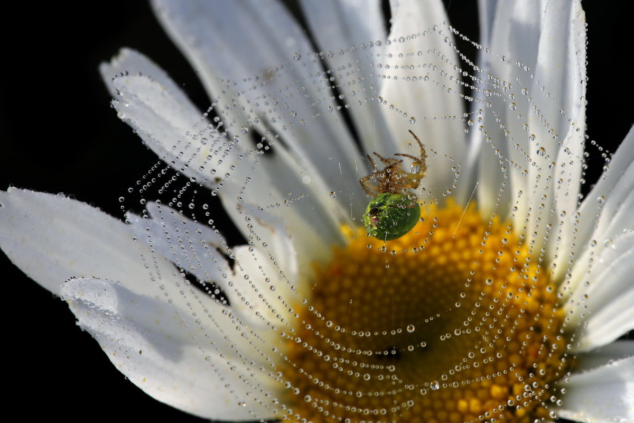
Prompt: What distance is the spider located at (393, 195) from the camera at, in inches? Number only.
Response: 2.1

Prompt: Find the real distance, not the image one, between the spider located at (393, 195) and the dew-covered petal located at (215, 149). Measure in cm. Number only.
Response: 1.0

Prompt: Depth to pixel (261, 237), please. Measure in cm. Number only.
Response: 5.5

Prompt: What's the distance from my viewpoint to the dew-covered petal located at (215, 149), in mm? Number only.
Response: 56

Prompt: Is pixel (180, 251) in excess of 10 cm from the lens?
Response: No

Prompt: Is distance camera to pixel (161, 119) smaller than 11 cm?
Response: Yes

